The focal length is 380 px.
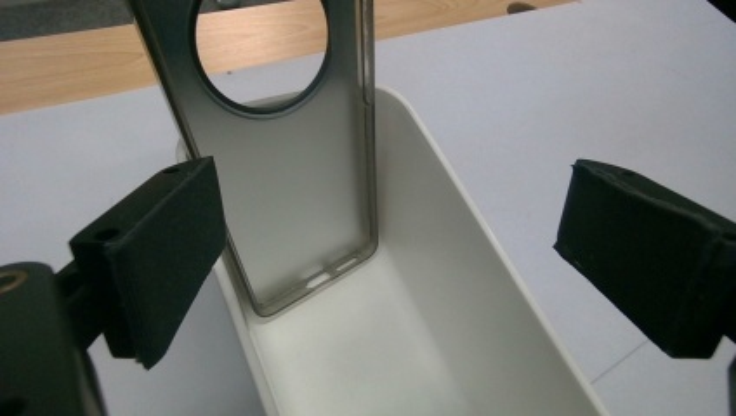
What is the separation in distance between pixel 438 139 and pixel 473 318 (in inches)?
6.19

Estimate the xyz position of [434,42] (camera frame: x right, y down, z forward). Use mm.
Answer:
(61, -152, 344)

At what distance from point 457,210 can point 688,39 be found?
1.571ft

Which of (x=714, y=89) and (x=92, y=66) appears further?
(x=714, y=89)

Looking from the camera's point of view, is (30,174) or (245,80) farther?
(245,80)

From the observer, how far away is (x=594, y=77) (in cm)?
36.4

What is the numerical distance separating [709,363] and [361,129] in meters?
0.264

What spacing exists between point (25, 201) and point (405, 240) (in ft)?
0.701

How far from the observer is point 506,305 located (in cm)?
14.4

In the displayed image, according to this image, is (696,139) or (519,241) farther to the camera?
(696,139)

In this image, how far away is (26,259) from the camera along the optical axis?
19.5 cm

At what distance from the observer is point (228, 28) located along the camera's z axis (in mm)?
334

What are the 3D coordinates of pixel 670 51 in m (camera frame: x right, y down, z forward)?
(0.335, -0.174, 0.414)

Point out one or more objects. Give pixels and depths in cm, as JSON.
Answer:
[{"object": "case", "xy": [295, 174], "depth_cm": 16.9}]

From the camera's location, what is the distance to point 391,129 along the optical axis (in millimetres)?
177

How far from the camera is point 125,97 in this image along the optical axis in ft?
0.839

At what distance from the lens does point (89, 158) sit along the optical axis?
0.230 m

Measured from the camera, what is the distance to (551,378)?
133 millimetres
